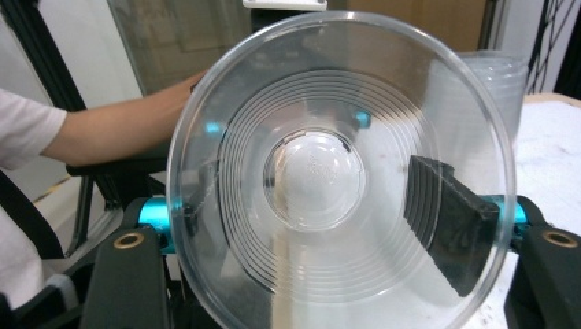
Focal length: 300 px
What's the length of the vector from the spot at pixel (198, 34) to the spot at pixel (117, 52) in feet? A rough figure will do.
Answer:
about 2 ft
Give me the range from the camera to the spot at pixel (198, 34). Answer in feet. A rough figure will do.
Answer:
about 8 ft
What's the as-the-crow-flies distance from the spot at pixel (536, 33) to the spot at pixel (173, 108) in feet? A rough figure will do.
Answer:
about 6 ft
